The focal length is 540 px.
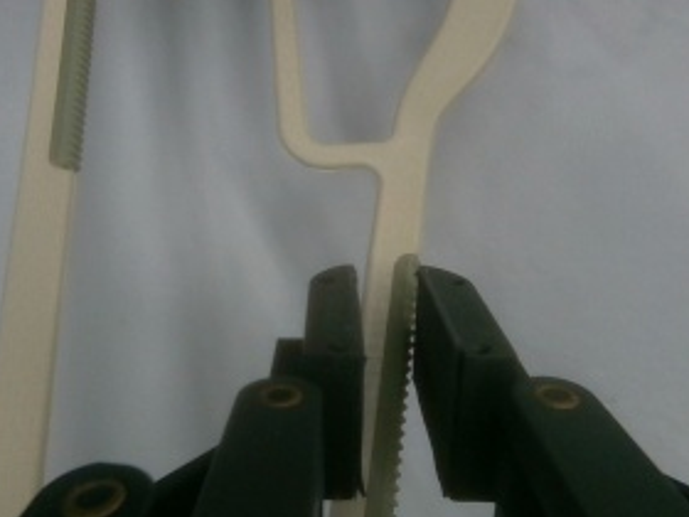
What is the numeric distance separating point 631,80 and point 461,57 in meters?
0.116

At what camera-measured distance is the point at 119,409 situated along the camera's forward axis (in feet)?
0.501

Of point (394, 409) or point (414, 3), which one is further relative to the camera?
point (414, 3)

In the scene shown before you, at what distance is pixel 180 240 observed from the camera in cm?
16.2

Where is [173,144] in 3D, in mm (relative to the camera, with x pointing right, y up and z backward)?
(-54, 36, -167)

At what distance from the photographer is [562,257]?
0.557 ft

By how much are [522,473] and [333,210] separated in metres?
0.115

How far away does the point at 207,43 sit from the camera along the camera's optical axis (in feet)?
0.572

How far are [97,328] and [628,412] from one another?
162 millimetres

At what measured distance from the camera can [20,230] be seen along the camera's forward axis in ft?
0.325

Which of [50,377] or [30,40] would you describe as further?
[30,40]

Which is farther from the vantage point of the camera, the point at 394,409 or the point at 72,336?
the point at 72,336

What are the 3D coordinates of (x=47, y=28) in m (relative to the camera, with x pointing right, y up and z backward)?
(-0.059, 0.046, -0.107)

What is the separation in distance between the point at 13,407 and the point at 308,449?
67mm

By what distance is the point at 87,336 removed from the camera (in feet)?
0.511

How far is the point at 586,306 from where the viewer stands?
0.168m

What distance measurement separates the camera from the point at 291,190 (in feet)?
0.549
